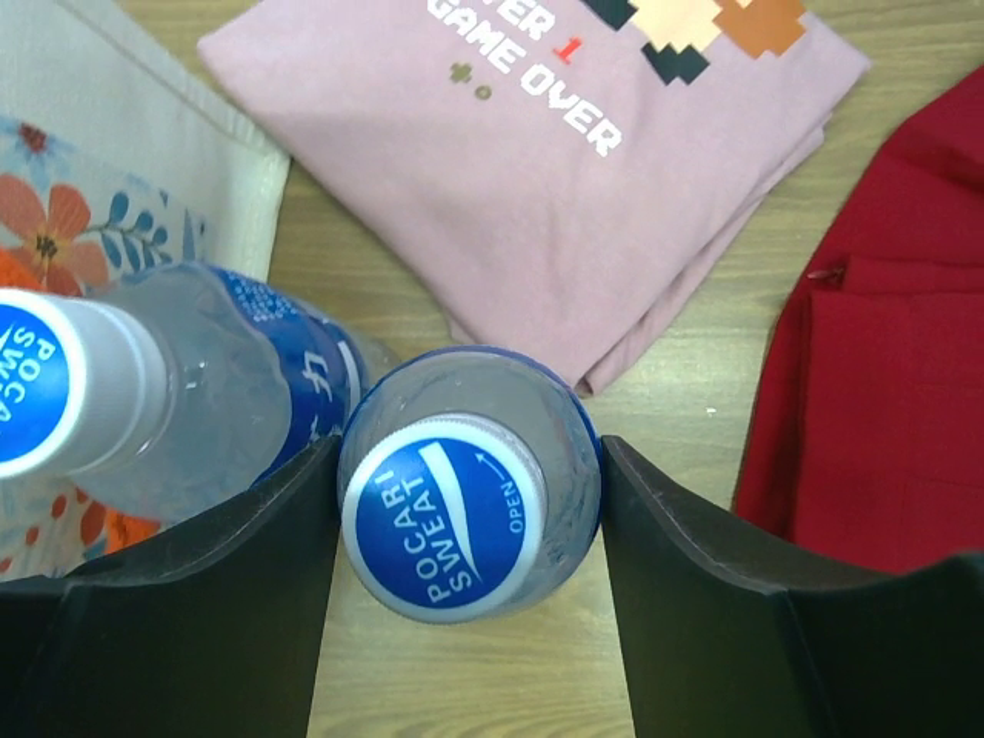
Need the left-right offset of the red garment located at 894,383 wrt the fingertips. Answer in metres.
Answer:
right 0.177 metres
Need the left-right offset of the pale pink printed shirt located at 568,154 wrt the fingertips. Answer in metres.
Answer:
right 0.040 metres
